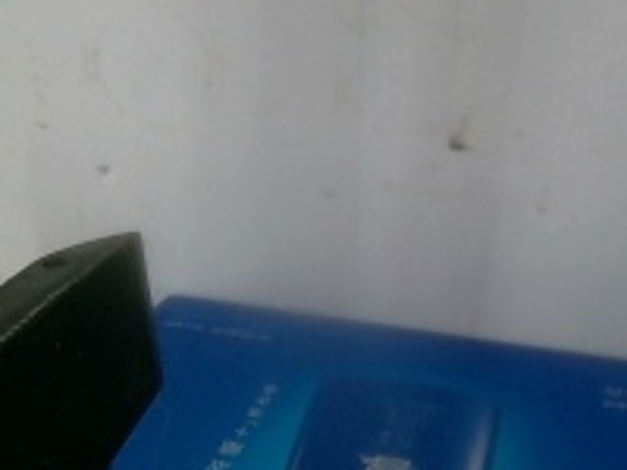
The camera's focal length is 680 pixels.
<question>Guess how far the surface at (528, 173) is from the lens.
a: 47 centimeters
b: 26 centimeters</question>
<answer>b</answer>
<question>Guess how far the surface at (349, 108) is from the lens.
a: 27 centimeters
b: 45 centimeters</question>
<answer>a</answer>
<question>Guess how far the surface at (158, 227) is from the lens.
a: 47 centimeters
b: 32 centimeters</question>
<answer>b</answer>
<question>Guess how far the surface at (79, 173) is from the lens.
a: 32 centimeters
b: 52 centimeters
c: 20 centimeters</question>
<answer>a</answer>
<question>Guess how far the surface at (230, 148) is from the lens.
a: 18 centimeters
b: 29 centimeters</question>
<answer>b</answer>
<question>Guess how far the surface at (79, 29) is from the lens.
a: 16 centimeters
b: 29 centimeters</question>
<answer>b</answer>
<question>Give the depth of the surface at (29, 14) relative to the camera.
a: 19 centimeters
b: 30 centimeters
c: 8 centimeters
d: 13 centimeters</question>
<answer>b</answer>
